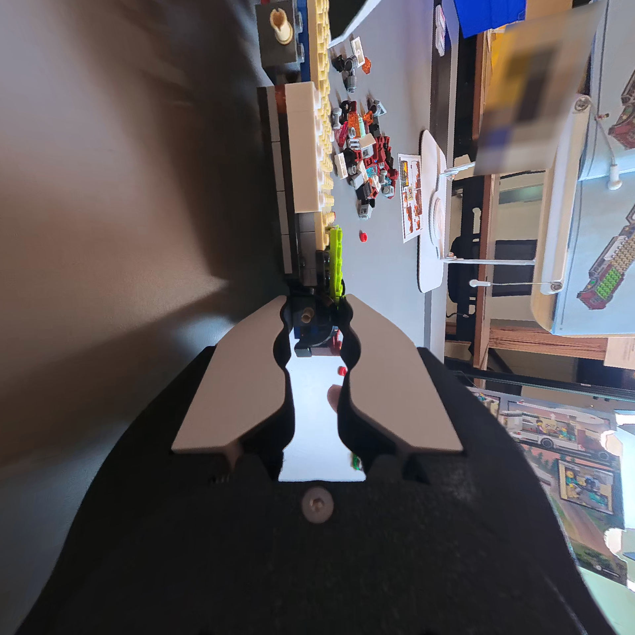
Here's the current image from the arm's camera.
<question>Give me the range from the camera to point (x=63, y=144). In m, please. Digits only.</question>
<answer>0.078</answer>
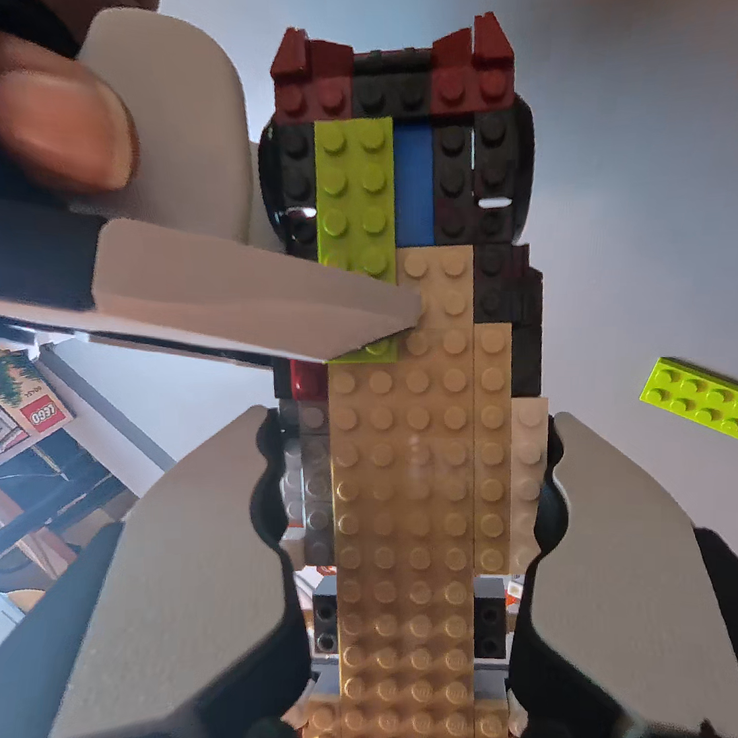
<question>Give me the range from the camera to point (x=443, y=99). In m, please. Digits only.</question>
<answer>0.109</answer>
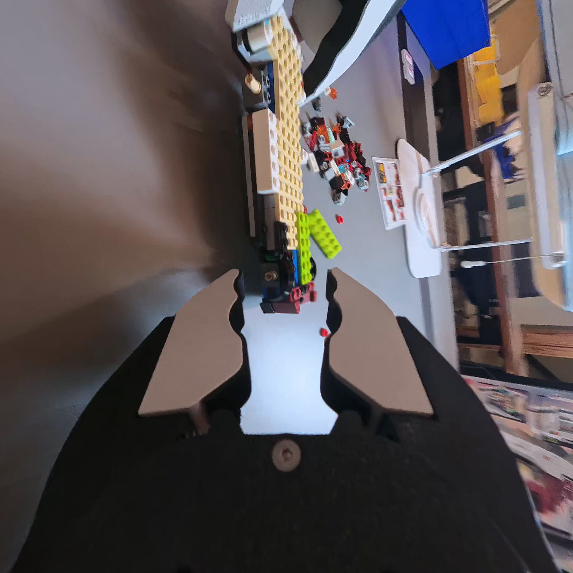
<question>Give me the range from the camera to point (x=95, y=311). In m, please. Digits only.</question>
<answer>0.111</answer>
